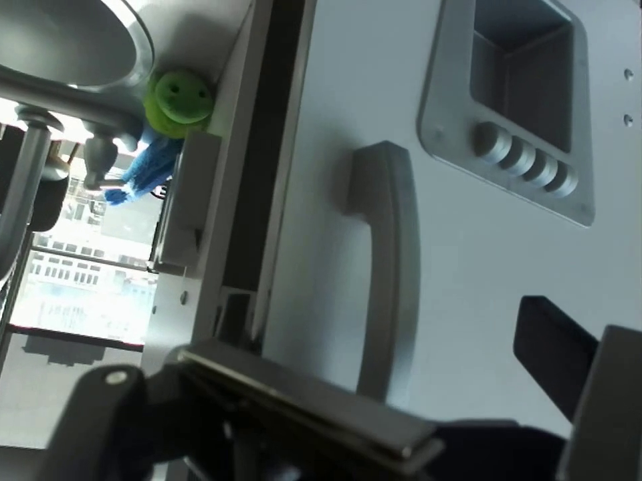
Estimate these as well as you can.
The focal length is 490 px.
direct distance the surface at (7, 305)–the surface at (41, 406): 0.738 m
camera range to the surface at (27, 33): 0.299 m
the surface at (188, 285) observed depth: 0.226 m
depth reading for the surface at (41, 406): 3.282 m
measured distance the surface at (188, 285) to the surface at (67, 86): 0.234 m
